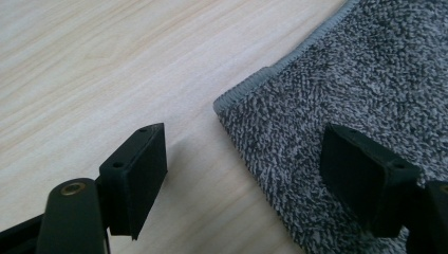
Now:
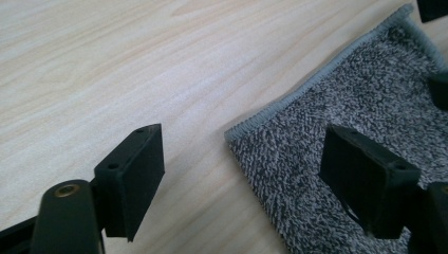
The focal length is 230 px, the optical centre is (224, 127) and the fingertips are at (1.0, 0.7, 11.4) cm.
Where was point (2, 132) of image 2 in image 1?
[58, 108]
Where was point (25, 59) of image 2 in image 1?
[73, 37]
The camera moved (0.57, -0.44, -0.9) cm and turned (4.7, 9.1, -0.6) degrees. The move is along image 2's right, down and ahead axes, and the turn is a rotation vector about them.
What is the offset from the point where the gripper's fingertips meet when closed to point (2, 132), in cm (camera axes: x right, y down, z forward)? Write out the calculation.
In image 1: (58, 108)
Lens distortion: small
Without the rotation = (58, 108) rotated by (-4.7, -9.1, 0.6) degrees = (-4, 123)
Shift in y = 123 - 132 = -9 px, too small to triangulate
Estimated depth ≈ 11.3 cm
Right of the camera = (x - centre x) · depth / focal length = (2 - 224) · 11.3 / 230 = -10.9 cm
Down from the camera = (y - centre y) · depth / focal length = (132 - 127) · 11.3 / 230 = 0.2 cm
From the fingertips = (right, down, depth) - fingertips = (-10.9, 0.2, 11.3) - (1.0, 0.7, 11.4) = (-11.9, -0.5, -0.1) cm
Would the fingertips close on that exact spot? no
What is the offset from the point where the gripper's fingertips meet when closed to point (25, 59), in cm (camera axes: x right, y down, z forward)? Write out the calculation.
In image 1: (73, 37)
Lens distortion: small
Without the rotation = (73, 37) rotated by (-4.7, -9.1, 0.6) degrees = (21, 46)
Shift in y = 46 - 59 = -13 px
Pixels from centre = 46 - 127 = -81 px
Depth = (focal length · move down - pixels from centre · move ahead) / shift = (230 · (-0.44) - (-81) · (-0.9)) / (-13) = (-101.2 - 72.9) / (-13) = -174.1 / (-13) = 13.4 cm
Right of the camera = (x - centre x) · depth / focal length = (25 - 224) · 13.4 / 230 = -11.6 cm
Down from the camera = (y - centre y) · depth / focal length = (59 - 127) · 13.4 / 230 = -4.0 cm
From the fingertips = (right, down, depth) - fingertips = (-11.6, -4.0, 13.4) - (1.0, 0.7, 11.4) = (-12.6, -4.7, 2.0) cm
Would the fingertips close on that exact spot? no
